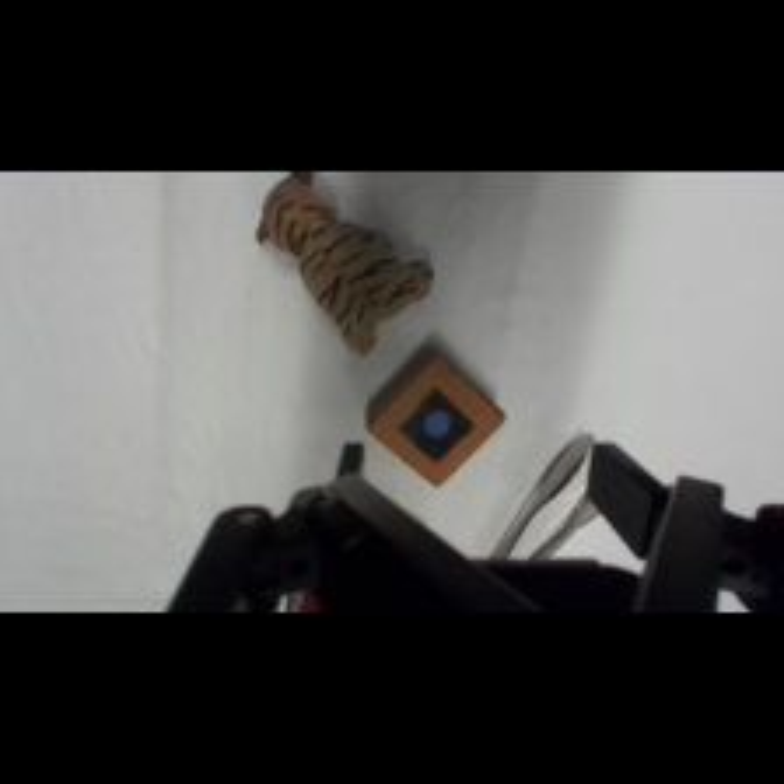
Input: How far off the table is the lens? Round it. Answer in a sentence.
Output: It's 39 cm up.
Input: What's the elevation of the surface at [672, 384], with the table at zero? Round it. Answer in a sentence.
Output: Its height is 0 cm.
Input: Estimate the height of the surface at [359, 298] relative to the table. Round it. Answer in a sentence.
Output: Its height is 8 cm.
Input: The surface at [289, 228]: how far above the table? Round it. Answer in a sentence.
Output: Its height is 4 cm.
